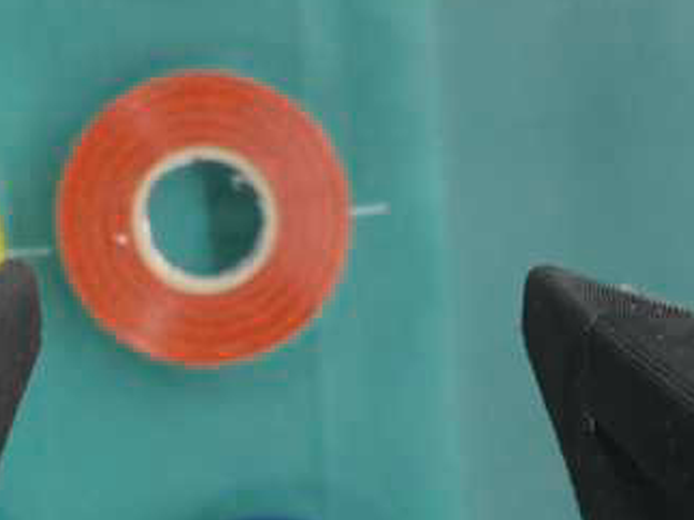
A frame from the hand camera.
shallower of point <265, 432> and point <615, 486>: Point <615, 486>.
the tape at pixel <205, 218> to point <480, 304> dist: 8.0 centimeters.
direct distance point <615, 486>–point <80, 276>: 23.3 centimeters.
